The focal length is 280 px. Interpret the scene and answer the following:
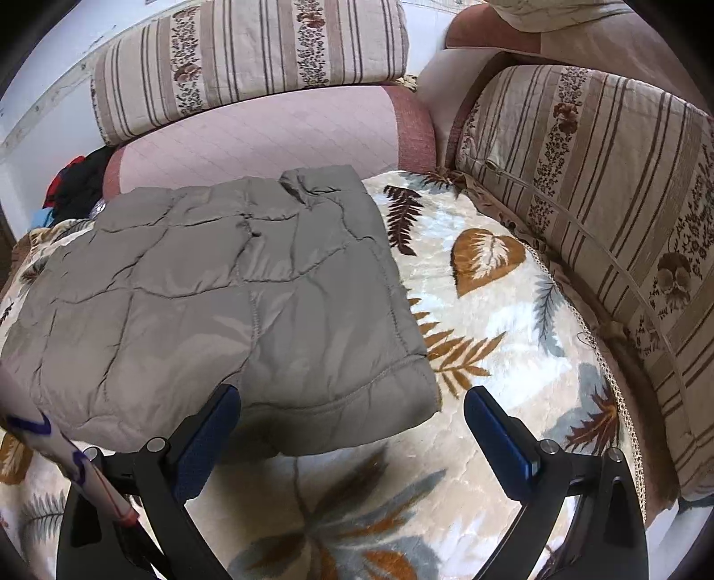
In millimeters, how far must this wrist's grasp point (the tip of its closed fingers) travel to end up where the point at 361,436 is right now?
48

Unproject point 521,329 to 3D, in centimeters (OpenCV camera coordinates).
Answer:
(18.0, 2.3, 25.3)

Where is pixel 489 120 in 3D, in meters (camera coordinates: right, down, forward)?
(0.264, -0.364, 0.392)

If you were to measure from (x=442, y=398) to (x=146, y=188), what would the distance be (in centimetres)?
40.5

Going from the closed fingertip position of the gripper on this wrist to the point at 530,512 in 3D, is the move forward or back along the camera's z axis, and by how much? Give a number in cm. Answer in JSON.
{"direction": "back", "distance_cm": 8.8}

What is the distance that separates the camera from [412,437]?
0.189 meters

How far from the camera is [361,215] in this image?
228 millimetres

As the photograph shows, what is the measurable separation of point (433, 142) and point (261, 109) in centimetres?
37.7

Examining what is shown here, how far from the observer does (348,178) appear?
0.271 metres

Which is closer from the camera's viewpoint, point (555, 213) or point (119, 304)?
point (119, 304)

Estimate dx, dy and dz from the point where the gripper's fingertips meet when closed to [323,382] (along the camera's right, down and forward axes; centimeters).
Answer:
(-1.7, 0.2, 1.0)

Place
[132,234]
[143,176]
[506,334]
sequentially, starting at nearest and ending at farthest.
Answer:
[132,234] < [506,334] < [143,176]

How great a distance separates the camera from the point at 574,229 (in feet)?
0.911

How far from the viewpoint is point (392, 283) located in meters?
0.178

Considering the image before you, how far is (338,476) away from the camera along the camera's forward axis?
172mm

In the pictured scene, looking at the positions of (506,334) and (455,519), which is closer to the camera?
(455,519)

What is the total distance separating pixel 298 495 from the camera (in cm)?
16.2

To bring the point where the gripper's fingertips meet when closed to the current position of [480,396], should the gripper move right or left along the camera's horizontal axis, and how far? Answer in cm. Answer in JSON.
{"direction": "right", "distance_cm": 4.9}

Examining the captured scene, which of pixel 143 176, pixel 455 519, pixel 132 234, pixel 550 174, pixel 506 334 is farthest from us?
pixel 143 176

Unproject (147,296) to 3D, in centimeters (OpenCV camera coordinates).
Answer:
(-14.5, -0.8, 15.4)

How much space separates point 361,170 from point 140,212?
0.424 metres

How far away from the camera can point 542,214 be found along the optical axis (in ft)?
1.105

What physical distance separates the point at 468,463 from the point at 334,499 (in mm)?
101

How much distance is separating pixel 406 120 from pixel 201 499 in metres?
0.673

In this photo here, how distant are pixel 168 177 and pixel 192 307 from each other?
47.9 cm

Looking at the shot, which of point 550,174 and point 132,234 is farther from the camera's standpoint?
point 550,174

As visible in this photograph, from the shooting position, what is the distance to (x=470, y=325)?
263 millimetres
